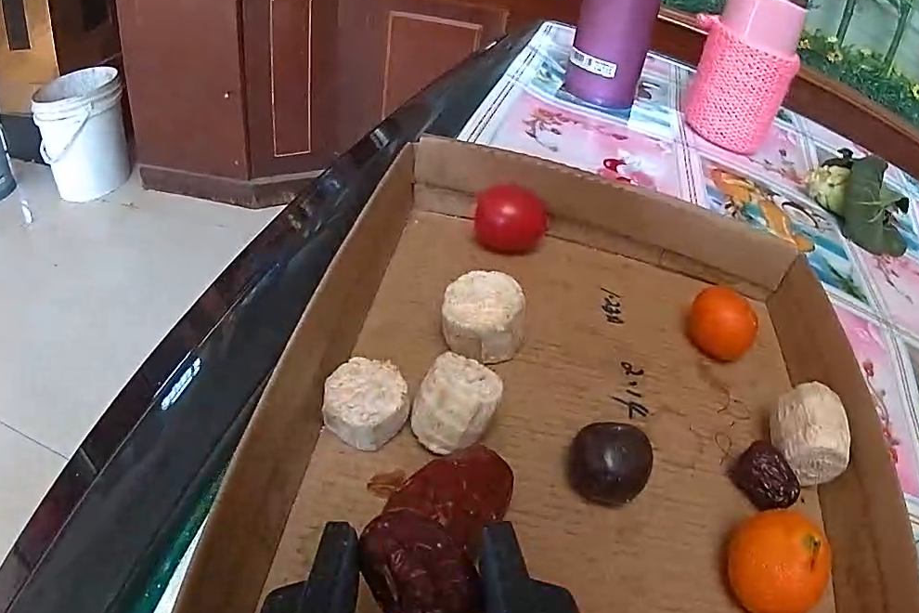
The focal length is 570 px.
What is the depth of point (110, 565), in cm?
14.6
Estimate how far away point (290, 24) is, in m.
1.17
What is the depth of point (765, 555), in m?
0.14
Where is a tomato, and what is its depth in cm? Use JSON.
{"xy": [507, 214], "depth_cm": 23.7}
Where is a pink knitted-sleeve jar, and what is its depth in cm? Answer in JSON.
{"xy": [739, 84], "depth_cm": 35.2}
